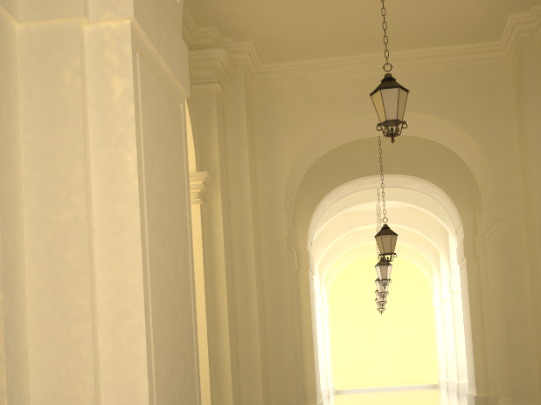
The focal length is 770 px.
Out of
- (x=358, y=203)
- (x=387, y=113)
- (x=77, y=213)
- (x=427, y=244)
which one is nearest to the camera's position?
(x=77, y=213)

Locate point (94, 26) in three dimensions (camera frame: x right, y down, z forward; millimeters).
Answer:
(-1107, -1096, 5112)

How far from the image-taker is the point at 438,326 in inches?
1306

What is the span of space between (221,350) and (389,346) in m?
28.6

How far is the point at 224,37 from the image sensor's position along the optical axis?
41.6 feet

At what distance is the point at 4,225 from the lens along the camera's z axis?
455 centimetres

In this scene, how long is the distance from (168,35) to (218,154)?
604cm

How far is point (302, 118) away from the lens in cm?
1372

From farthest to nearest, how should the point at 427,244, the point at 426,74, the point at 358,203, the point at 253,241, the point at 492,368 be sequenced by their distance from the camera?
the point at 427,244 > the point at 358,203 > the point at 492,368 > the point at 426,74 > the point at 253,241

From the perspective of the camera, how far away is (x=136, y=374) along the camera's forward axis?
4.62 meters

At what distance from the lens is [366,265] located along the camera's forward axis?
1560 inches

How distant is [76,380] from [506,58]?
10831mm

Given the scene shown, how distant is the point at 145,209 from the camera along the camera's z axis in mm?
4983

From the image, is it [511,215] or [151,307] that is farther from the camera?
[511,215]

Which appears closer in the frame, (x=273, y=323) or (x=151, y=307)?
(x=151, y=307)

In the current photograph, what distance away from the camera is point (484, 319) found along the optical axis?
16.8 metres

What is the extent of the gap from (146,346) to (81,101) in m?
1.56

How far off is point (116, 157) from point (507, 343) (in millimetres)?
9364

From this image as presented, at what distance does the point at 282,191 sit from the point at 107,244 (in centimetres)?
879

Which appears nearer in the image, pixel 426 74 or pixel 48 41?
pixel 48 41

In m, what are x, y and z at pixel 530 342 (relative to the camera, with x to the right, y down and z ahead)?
(4.34, 2.31, 12.41)

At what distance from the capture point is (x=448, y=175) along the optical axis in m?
17.7

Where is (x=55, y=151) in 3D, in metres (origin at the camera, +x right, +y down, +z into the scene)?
(-1.32, -0.30, 4.87)
